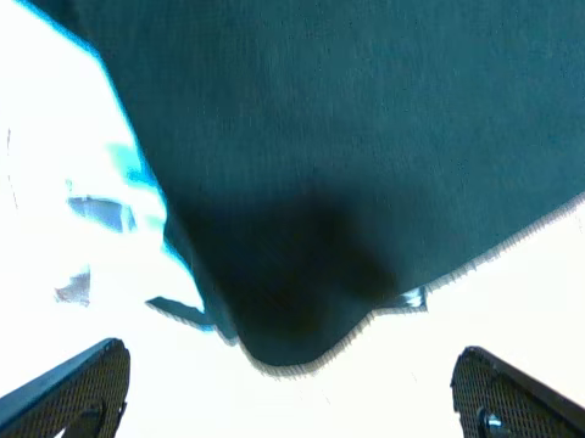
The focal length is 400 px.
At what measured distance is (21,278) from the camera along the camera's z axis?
272 mm

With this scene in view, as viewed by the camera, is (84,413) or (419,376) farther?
(419,376)

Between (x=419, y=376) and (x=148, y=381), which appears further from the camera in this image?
(x=419, y=376)

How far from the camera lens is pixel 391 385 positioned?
1.185ft

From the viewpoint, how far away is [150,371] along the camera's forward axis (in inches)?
12.09

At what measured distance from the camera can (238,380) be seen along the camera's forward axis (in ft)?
1.067

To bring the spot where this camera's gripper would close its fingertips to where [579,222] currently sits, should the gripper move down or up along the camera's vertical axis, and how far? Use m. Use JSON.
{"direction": "up", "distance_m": 0.031}

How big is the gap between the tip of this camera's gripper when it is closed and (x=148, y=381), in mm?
259

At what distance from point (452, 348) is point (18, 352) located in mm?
357

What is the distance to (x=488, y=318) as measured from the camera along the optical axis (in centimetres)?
36.9

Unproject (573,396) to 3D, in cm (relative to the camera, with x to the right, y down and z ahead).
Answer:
(30.3, 19.2, 42.0)

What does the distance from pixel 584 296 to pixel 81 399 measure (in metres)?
0.462

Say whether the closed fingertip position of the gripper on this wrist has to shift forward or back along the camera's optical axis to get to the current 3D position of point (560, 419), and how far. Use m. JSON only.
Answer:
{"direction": "back", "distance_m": 0.035}

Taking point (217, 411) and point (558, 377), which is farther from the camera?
point (558, 377)

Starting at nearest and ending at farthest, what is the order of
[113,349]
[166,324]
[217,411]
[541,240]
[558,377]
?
[113,349]
[166,324]
[217,411]
[541,240]
[558,377]

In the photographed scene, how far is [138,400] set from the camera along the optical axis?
311 mm

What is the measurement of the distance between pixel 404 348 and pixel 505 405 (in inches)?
11.77

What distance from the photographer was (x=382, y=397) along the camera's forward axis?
36.2 cm

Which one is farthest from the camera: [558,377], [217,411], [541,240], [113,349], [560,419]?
[558,377]

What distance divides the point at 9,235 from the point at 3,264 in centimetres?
2.1

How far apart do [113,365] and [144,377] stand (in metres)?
0.248

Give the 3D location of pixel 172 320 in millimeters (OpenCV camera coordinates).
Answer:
(-92, 78, 303)

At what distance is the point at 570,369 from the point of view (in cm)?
41.0

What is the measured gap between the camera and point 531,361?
39.5 cm

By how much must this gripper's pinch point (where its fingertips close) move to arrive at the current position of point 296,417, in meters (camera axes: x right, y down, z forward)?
(0.004, 0.141, 0.251)

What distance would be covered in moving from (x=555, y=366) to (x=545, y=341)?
3.7cm

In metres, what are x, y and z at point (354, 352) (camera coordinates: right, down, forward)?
(0.054, 0.116, 0.344)
